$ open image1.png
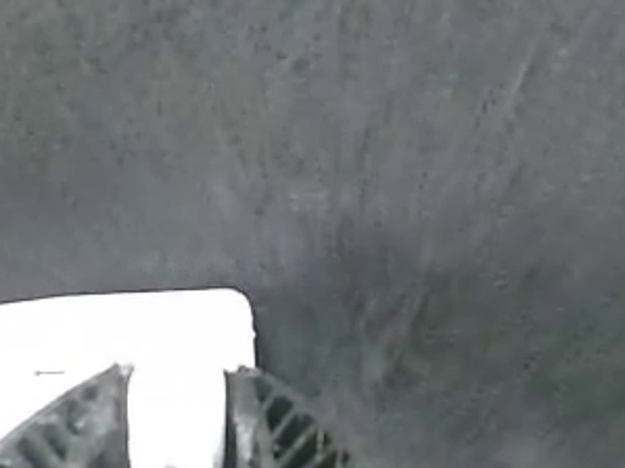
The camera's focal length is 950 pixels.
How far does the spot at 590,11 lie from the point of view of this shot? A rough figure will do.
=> About 15 cm.
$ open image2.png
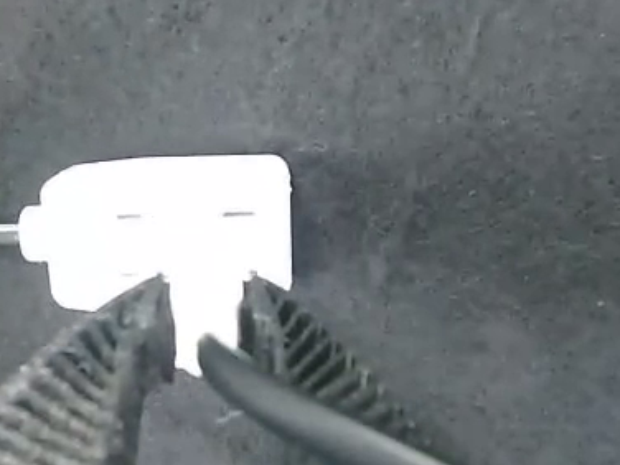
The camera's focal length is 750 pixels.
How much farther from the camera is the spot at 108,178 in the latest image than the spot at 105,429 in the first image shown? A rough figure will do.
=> 2 cm.
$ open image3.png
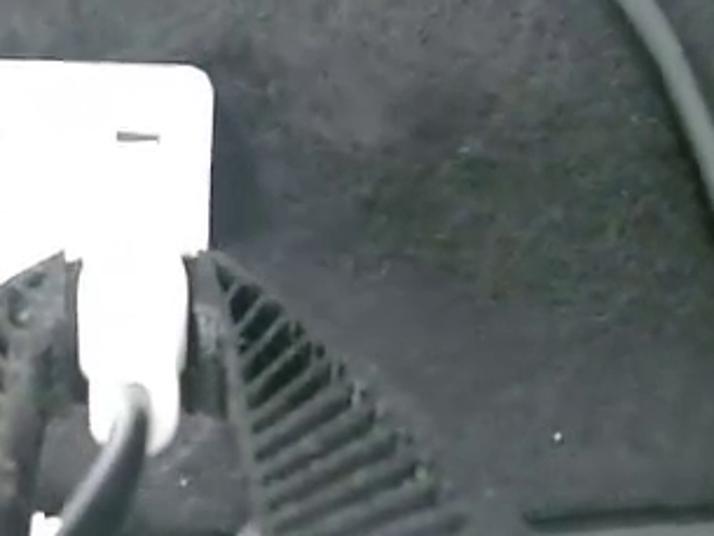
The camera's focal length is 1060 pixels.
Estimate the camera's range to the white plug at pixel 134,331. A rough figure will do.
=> About 11 cm.
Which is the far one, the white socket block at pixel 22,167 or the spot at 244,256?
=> The spot at 244,256.
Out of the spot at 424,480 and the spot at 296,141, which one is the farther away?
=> The spot at 296,141.
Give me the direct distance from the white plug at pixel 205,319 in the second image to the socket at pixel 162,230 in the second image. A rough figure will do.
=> About 2 cm.
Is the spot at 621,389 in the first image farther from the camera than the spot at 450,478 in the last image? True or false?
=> True.
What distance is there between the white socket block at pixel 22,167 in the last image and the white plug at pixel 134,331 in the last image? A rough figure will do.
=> About 3 cm.
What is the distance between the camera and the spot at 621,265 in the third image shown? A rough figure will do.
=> About 16 cm.
